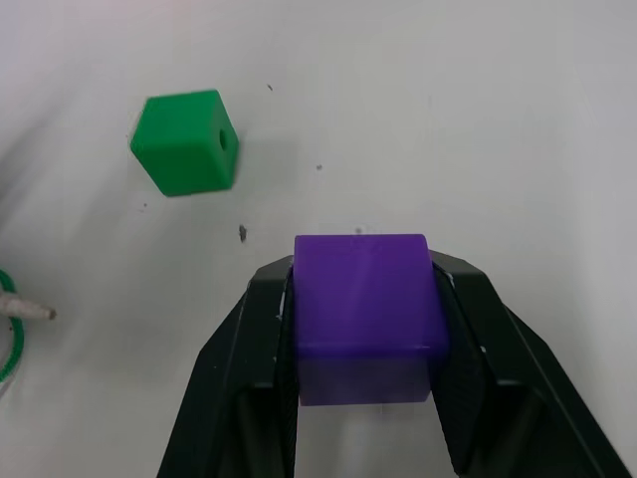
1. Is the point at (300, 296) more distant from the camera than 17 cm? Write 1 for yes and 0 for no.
0
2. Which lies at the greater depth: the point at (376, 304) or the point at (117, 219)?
point at (117, 219)
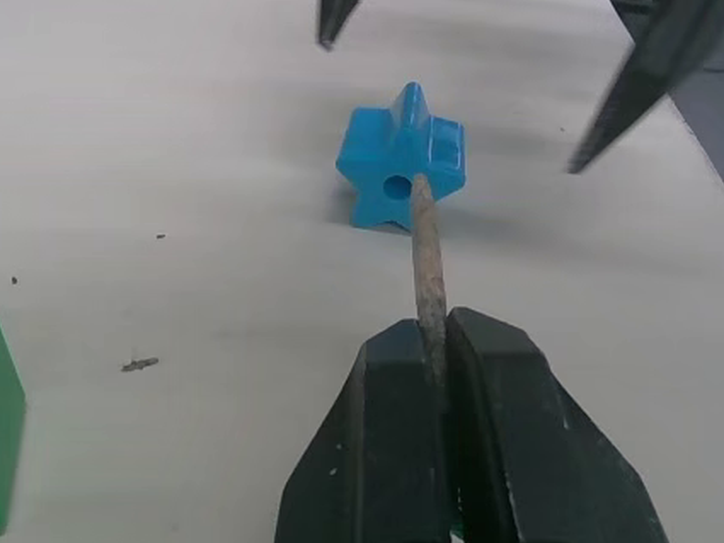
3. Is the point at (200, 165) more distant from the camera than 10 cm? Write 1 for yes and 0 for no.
1
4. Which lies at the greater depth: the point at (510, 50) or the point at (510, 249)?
point at (510, 50)
